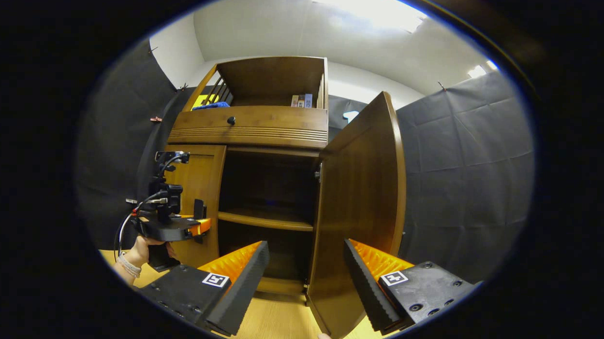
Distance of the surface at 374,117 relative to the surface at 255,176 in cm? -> The estimated distance from the surface at 374,117 to the surface at 255,176 is 69.4 centimeters.
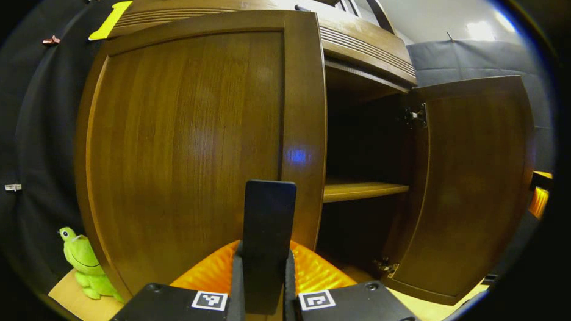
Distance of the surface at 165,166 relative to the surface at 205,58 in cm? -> The estimated distance from the surface at 165,166 to the surface at 205,58 is 12.7 centimeters.
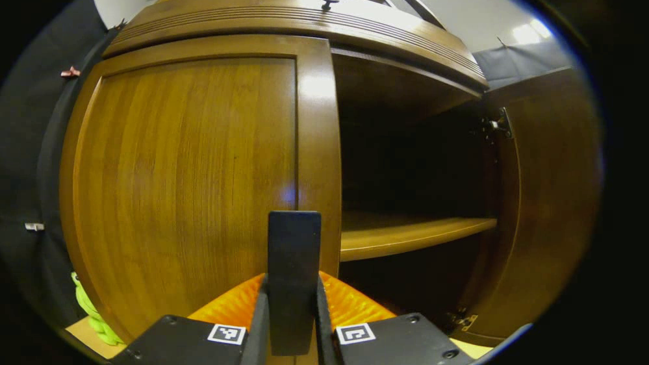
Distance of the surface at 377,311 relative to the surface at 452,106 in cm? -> The estimated distance from the surface at 377,311 to the surface at 452,106 is 37.1 centimeters.
